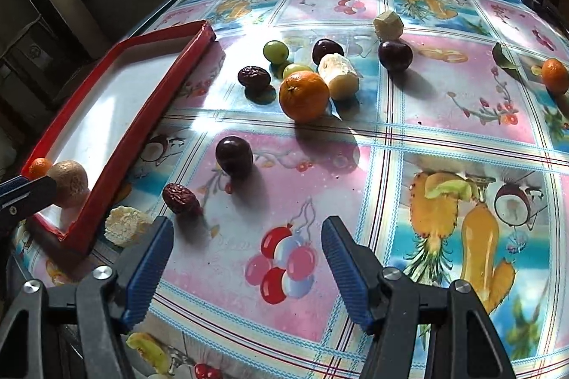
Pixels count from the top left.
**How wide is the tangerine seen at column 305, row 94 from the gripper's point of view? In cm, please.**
~3.6 centimetres

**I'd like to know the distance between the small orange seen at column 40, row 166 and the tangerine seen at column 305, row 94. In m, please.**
~0.309 metres

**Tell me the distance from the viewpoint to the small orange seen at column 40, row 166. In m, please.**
~0.253 metres

